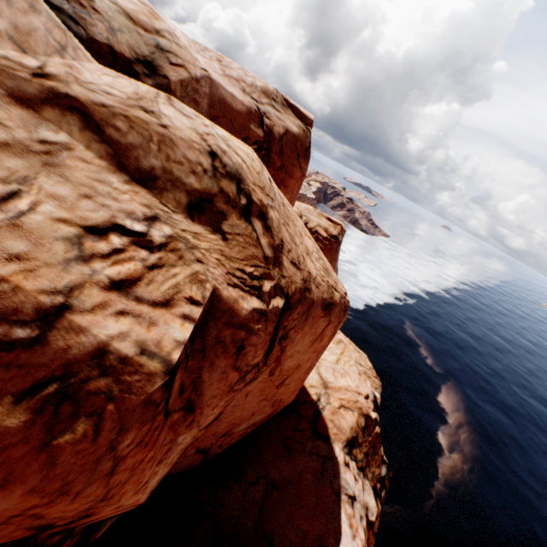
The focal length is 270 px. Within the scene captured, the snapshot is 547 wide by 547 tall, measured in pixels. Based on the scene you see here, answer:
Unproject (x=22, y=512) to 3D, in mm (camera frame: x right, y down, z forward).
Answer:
(-2863, 2726, 3121)

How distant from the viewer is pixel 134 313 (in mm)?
3973

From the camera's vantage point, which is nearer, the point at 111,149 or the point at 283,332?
the point at 111,149

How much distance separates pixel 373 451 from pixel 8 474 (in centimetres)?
1790

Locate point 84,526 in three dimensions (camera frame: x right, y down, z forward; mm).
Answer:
(-3648, 4883, 5270)

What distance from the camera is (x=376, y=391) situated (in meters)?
18.7

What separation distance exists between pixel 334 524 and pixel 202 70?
772 inches

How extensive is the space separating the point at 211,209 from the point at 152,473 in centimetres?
526

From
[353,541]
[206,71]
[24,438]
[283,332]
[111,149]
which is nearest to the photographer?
[24,438]

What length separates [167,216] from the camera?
214 inches

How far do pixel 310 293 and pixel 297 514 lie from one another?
10.6m

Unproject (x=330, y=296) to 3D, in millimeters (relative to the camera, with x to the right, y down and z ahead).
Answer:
(2370, 945, 11406)

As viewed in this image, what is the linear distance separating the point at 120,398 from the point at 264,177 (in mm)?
8250

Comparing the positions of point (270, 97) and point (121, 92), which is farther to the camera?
point (270, 97)

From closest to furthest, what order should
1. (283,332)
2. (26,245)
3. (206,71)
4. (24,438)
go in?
(24,438) → (26,245) → (283,332) → (206,71)

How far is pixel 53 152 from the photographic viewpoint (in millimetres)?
4285

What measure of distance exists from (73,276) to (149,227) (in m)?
1.65

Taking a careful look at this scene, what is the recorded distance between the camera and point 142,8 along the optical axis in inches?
371

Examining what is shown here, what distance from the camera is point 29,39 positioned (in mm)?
4898

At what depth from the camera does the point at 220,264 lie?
19.2 ft

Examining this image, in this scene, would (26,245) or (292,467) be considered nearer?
(26,245)

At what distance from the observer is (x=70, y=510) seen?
371cm

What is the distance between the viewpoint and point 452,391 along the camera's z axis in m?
51.0
